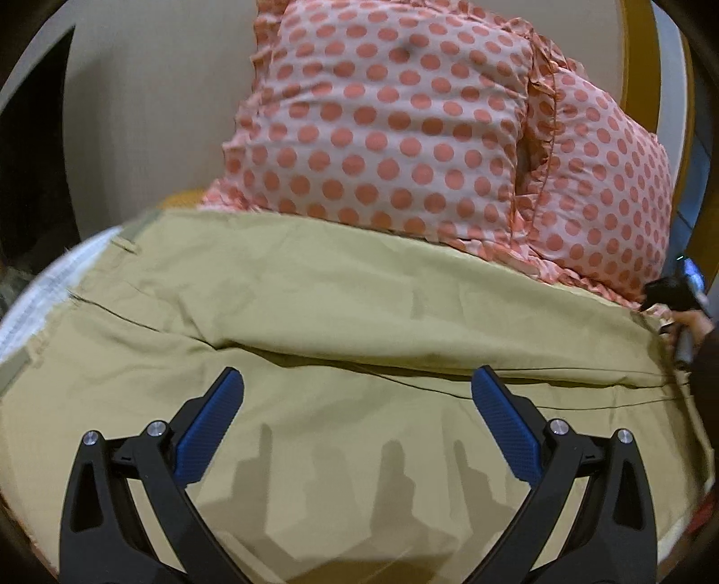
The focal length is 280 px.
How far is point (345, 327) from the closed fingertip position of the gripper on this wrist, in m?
0.053

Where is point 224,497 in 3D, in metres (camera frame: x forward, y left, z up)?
(0.097, 0.066, -0.101)

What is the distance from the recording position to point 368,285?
0.834 feet

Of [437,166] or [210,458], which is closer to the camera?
[210,458]

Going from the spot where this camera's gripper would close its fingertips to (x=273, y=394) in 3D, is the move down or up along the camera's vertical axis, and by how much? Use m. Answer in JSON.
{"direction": "down", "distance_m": 0.025}

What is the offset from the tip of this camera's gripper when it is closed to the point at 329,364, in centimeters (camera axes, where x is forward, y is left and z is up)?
(4.4, 1.9, -1.1)

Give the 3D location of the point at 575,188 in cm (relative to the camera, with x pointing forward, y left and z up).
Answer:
(31.1, -34.4, 16.6)

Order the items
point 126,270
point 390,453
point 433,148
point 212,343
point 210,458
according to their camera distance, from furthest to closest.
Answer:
1. point 433,148
2. point 126,270
3. point 212,343
4. point 390,453
5. point 210,458

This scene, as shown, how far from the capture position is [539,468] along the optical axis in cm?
5.3

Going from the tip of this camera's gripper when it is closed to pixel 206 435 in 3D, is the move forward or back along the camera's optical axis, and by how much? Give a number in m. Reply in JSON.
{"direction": "back", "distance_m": 0.059}

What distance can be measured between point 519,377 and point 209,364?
0.715 ft

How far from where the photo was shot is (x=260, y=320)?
178 mm

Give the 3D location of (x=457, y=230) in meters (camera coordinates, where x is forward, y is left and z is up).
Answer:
(0.345, -0.132, 0.085)

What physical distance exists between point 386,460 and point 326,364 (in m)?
0.072

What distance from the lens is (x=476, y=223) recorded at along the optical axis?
13.50 inches

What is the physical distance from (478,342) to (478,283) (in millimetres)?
110

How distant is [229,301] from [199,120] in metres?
0.453

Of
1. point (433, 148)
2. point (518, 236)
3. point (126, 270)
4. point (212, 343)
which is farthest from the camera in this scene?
point (518, 236)

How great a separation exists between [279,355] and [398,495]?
0.114 m

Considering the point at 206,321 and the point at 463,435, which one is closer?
the point at 463,435

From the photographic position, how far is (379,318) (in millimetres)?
198

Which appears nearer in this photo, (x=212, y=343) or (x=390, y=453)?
(x=390, y=453)

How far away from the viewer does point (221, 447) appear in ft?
0.387

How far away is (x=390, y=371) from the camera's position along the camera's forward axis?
7.01 inches

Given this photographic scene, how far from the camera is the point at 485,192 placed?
13.03 inches

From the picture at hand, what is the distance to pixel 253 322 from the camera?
176 mm

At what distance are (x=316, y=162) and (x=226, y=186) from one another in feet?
0.593
